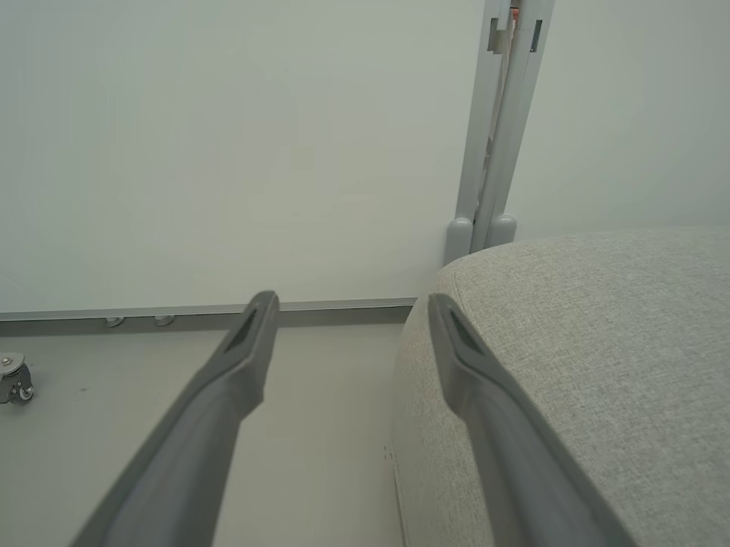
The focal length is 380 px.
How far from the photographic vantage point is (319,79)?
20.02 inches

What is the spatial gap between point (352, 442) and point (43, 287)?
64.0cm

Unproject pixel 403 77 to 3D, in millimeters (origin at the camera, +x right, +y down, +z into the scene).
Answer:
(50, -261, 516)

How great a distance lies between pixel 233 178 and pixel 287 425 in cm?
40.0

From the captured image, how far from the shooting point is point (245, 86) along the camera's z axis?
506mm

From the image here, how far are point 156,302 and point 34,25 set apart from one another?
0.44 meters

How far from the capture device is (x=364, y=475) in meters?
0.51

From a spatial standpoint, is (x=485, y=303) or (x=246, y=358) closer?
(x=246, y=358)

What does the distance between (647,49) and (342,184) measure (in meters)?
0.44

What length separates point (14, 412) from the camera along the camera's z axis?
1.900 feet

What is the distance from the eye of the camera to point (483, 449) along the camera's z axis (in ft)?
0.23

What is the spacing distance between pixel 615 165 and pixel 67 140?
2.718 feet

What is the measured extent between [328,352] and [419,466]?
17.99 inches

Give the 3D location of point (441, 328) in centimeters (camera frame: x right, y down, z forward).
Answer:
(2.0, 1.4, 9.6)

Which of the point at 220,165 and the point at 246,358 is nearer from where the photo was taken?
the point at 246,358

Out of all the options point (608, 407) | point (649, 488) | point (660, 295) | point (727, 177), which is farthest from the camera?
point (727, 177)

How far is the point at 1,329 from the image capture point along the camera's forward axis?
75.6 cm

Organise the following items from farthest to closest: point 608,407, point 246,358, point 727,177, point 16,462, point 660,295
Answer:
point 727,177 > point 16,462 > point 660,295 > point 608,407 > point 246,358

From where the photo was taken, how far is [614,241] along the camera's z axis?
32.2 centimetres

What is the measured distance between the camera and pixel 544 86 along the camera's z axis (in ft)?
1.75

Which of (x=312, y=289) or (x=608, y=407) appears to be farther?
(x=312, y=289)

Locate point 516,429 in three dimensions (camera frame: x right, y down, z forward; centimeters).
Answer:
(2.8, 2.8, 6.6)

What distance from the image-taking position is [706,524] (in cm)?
13.9
